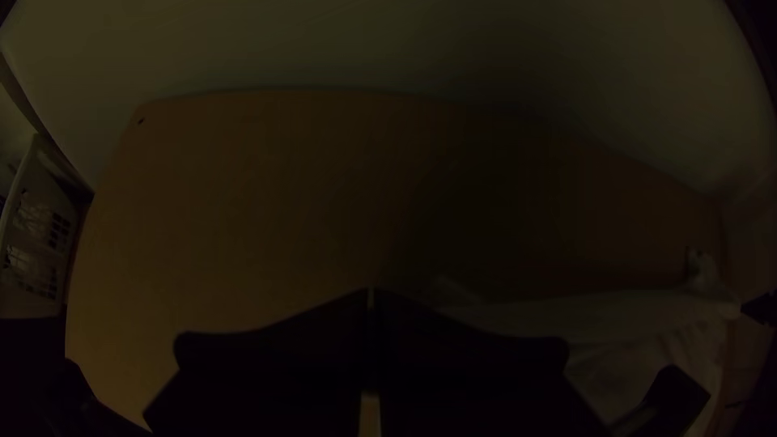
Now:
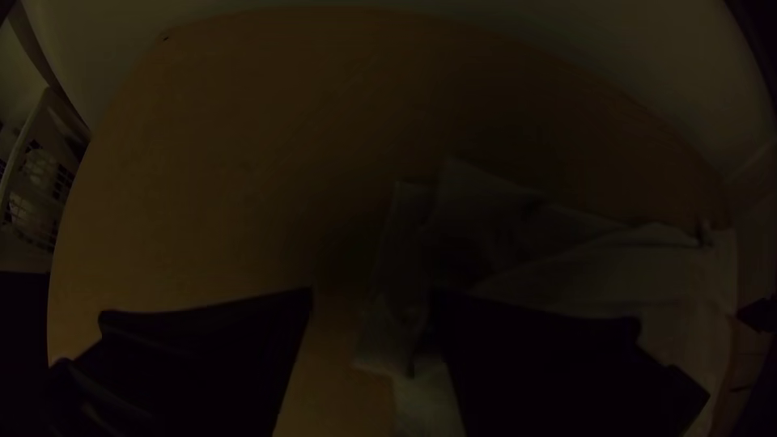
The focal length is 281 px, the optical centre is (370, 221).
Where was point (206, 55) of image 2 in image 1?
[181, 160]
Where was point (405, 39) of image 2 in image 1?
[402, 145]
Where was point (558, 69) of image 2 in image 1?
[569, 155]
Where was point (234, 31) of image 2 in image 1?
[209, 124]
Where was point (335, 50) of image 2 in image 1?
[321, 169]
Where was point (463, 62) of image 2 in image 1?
[466, 176]
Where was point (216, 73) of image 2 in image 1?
[193, 193]
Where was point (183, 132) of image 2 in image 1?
[169, 274]
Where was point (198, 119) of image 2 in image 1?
[181, 261]
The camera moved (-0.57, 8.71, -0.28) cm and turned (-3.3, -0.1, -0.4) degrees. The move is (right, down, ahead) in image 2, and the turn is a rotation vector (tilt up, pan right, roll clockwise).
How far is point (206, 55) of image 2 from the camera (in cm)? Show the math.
Match in image 1: (181, 160)
Lens distortion: too large to triangulate
Estimated depth ≈ 18.3 cm
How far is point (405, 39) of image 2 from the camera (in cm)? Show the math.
Match in image 1: (402, 145)
Lens distortion: too large to triangulate
Estimated depth ≈ 19.9 cm
